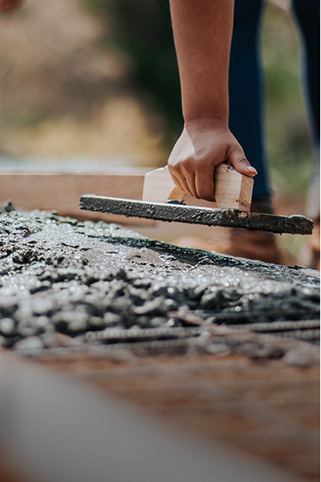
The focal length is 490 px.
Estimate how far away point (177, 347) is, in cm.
38.7
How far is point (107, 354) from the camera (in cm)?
37.7
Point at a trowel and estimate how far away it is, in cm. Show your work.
Position in the image: (200, 210)
Opposite edges: (81, 197), (312, 222)
Span in pixels = sqrt((312 - 81)^2 + (222 - 197)^2) = 232 px
Real span: about 31.0 cm
Depth = focal length * real span / span in pixels = 490 * 31.0 / 232 = 65.5 cm
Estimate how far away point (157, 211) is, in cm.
66.4
